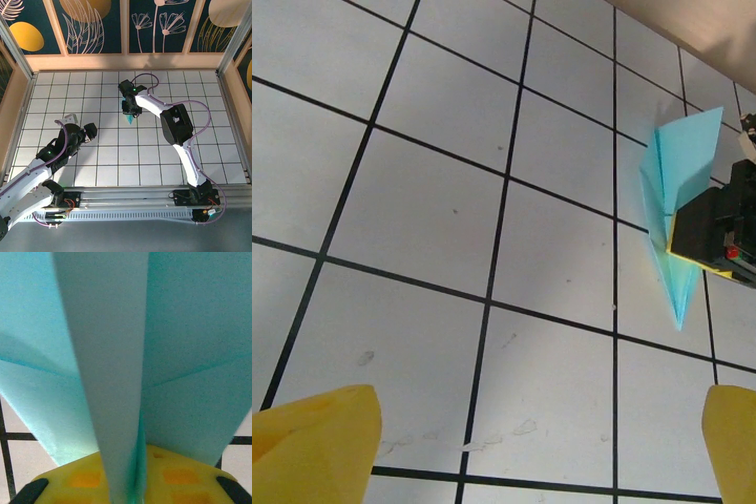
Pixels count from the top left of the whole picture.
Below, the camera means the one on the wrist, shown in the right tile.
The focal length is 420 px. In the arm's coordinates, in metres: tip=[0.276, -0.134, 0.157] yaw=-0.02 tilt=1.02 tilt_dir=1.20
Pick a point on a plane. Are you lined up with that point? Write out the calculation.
Plane: pixel (678, 178)
Going straight down, the gripper lands at: (396, 437)
Gap right in the picture ≈ 0.210 m
Gap up in the picture ≈ 0.217 m
Picture right, in the arm's axes = (cos(yaw), sin(yaw)) = (cos(-0.02), sin(-0.02)) = (1.000, -0.020)
Picture up, in the arm's axes = (-sin(yaw), cos(yaw)) = (0.020, 1.000)
Move = gap right · picture right + gap up · picture up = 0.210 · (1.000, -0.020) + 0.217 · (0.020, 1.000) = (0.214, 0.213) m
Goal = tip + move = (0.276, -0.134) + (0.214, 0.213) = (0.490, 0.079) m
Distance to move = √(0.214² + 0.213²) = 0.302 m
Lined up (within 0.02 m)? 0.302 ≥ 0.02, so no
